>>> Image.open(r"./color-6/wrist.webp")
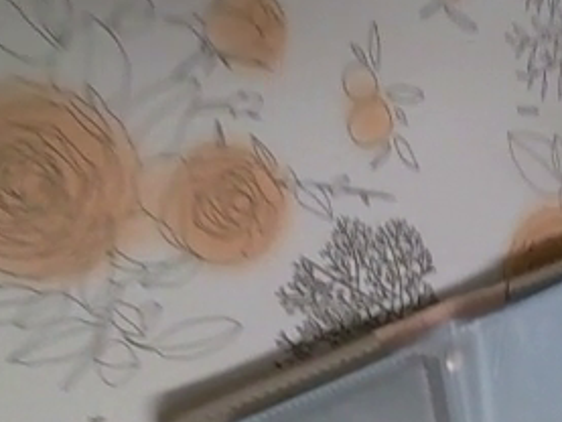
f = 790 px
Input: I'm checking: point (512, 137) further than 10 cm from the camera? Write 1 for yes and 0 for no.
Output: 1
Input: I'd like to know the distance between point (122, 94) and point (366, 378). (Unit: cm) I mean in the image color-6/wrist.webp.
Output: 8.6 cm.
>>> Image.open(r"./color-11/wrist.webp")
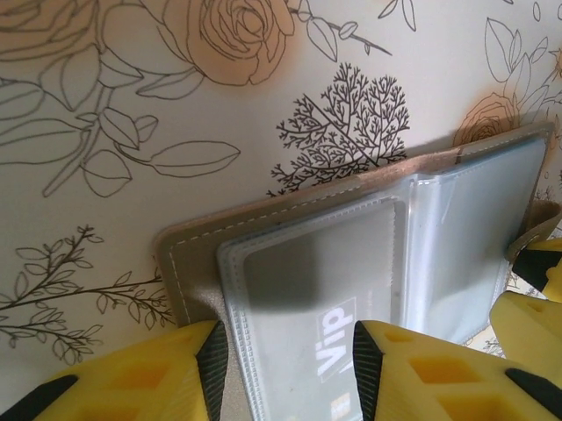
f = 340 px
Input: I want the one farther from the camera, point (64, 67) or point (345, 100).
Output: Point (345, 100).
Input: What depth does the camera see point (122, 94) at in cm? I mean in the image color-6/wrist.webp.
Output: 16.8 cm.
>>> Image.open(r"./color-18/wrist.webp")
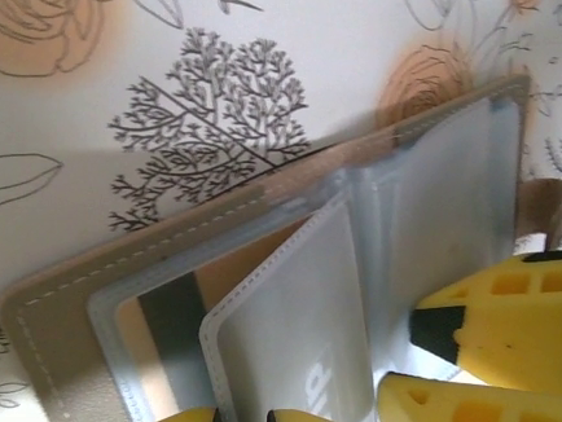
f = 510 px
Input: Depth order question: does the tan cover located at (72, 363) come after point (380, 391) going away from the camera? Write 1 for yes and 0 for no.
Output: 0
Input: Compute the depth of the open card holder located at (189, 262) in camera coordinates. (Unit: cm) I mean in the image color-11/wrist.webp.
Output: 8.4 cm.
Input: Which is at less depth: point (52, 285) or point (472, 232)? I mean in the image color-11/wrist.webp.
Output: Point (52, 285).
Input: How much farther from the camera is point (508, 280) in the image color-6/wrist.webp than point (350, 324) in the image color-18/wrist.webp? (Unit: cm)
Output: 9.2 cm.
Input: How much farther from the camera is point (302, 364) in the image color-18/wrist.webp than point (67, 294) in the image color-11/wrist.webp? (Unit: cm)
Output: 3.1 cm.
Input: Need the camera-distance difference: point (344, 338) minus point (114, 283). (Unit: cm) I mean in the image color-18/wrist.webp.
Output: 3.3 cm.
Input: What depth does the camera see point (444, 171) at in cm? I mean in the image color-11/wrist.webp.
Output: 11.3 cm.
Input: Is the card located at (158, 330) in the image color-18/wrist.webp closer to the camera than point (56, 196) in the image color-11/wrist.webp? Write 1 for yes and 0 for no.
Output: 0
